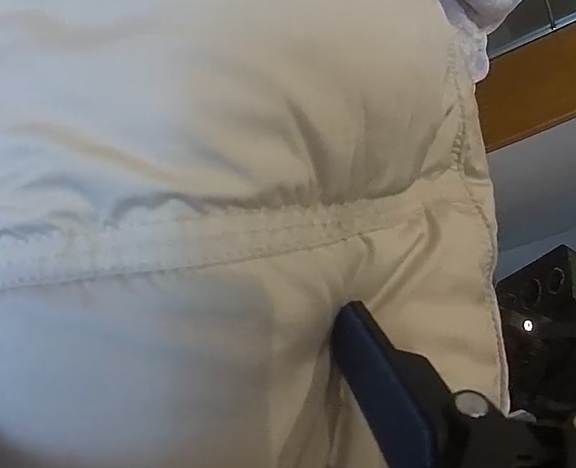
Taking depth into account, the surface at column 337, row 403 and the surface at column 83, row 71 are 9.9 centimetres apart.
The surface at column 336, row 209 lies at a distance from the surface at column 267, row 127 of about 2.8 centimetres.
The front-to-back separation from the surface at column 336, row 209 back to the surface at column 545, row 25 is 115.5 centimetres.
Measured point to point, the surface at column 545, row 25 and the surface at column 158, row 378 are 164.5 centimetres apart.
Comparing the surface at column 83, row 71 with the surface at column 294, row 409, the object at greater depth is the surface at column 294, row 409.
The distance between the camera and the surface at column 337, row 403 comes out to 11.5 centimetres.
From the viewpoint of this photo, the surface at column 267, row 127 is 8.9 centimetres away.
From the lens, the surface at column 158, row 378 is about 8.0 centimetres away.
